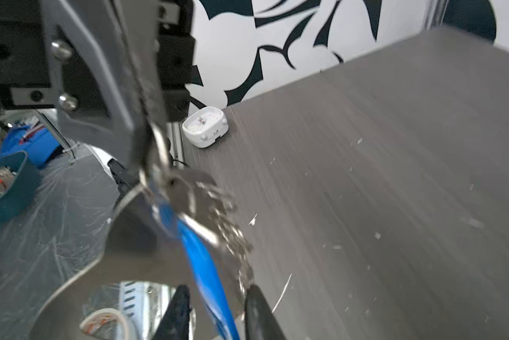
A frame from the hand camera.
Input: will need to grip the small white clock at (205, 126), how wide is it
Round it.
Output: 10 cm
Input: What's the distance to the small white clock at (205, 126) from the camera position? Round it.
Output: 56 cm
